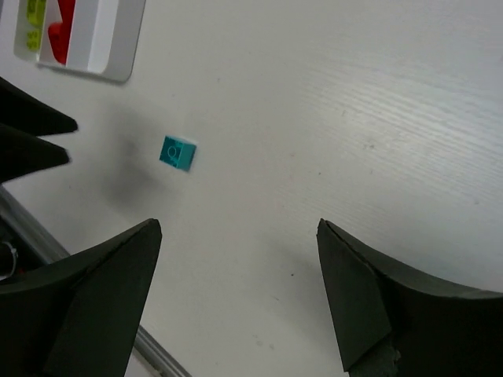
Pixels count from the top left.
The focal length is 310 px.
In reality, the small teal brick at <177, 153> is 3.9 centimetres wide.
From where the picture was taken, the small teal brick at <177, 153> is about 36.1 centimetres away.
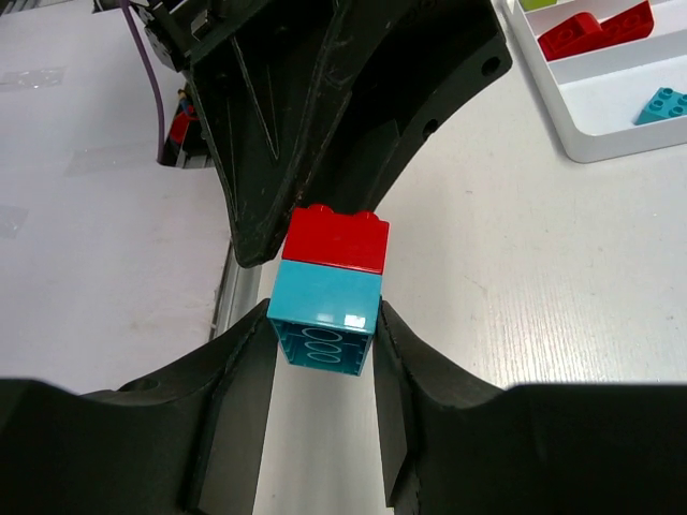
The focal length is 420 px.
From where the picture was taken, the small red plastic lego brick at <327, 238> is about 13.2 centimetres away.
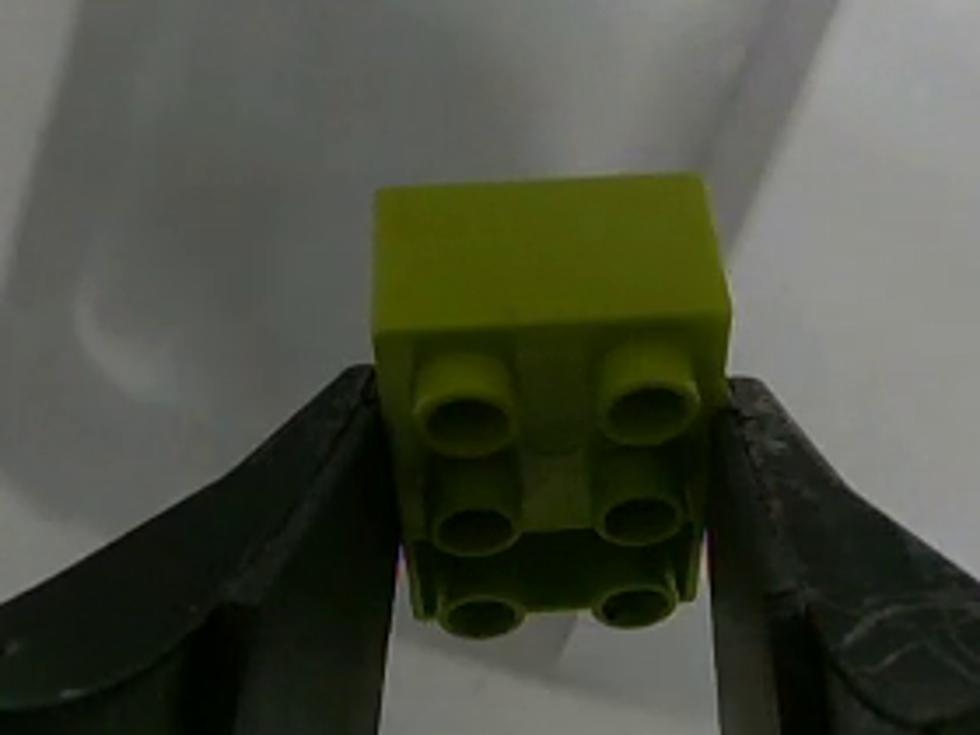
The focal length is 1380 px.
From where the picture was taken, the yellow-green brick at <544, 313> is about 12.2 centimetres away.
